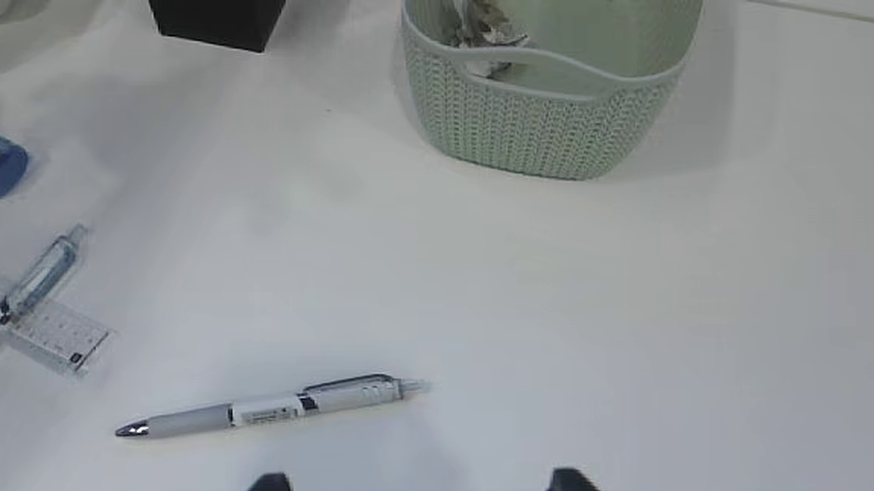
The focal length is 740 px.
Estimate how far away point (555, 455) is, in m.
0.365
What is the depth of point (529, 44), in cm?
48.7
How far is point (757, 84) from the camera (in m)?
0.481
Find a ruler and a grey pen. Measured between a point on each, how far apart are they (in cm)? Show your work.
Ruler: at (50, 335), depth ≈ 38.6 cm
Grey pen: at (335, 395), depth ≈ 36.8 cm
Gap across the image ≈ 15.1 cm
Depth gap = 38.6 - 36.8 = 1.8 cm
Total distance = sqrt(gap across the image^2 + depth gap^2) = sqrt(15.1^2 + 1.8^2) = 15.2 cm
